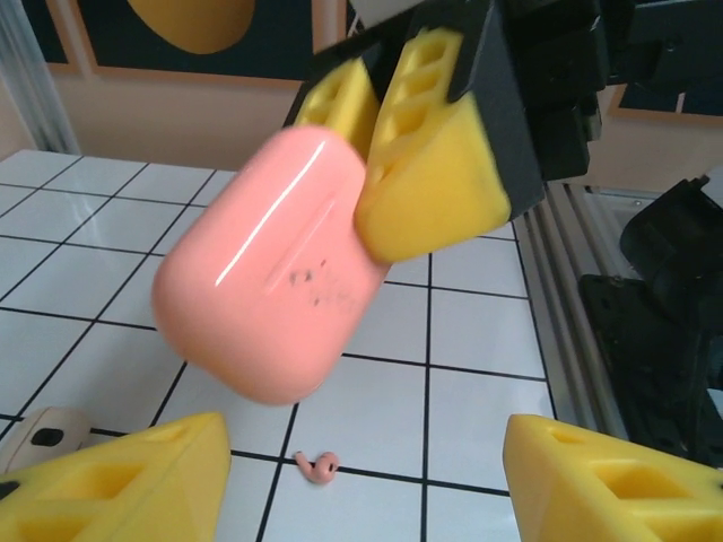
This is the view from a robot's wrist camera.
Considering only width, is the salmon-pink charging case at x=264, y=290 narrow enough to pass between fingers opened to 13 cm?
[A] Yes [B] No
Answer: [A] Yes
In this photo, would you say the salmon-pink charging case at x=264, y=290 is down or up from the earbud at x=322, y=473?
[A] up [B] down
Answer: [A] up
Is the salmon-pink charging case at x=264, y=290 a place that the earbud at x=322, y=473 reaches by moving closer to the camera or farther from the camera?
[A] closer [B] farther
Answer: [A] closer
